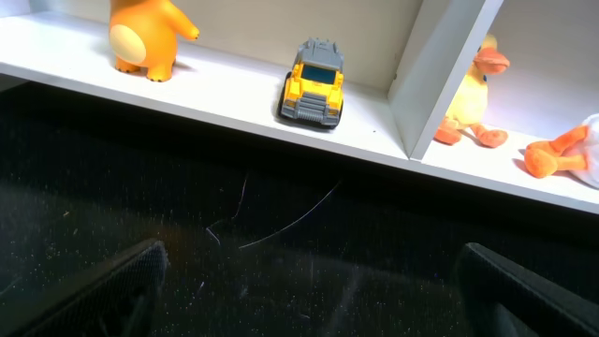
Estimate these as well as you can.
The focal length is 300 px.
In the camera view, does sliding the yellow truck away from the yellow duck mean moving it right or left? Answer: left
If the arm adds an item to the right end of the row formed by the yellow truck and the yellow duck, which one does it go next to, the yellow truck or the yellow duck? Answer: the yellow duck
